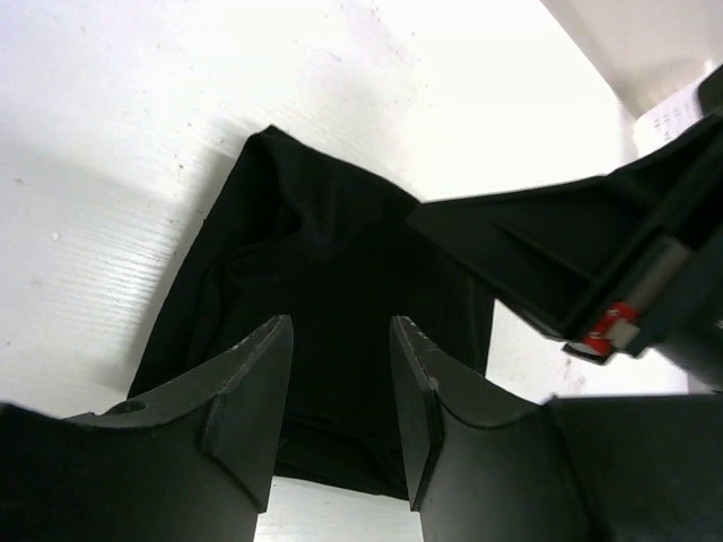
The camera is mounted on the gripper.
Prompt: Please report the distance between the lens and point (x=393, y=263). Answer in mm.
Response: about 272 mm

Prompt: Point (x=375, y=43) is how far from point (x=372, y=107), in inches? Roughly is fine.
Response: about 2 in

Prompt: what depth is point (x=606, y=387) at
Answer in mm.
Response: about 485 mm

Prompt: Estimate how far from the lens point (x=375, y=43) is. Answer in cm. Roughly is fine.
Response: about 33 cm

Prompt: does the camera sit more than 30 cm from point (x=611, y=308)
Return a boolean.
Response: false

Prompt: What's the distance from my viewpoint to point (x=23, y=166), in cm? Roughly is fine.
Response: about 18 cm

